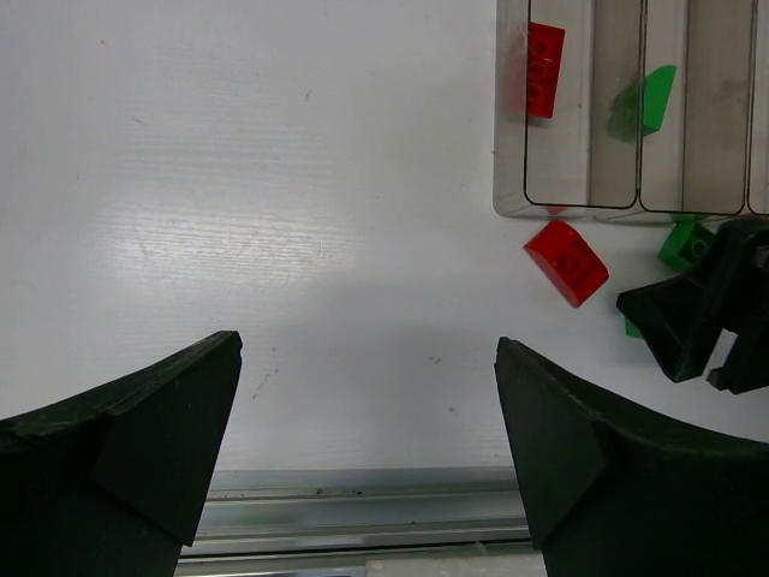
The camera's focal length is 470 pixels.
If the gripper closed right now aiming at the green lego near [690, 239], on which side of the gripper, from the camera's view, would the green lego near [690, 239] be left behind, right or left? right
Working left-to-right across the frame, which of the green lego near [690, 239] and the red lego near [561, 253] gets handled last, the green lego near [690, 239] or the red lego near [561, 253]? the green lego
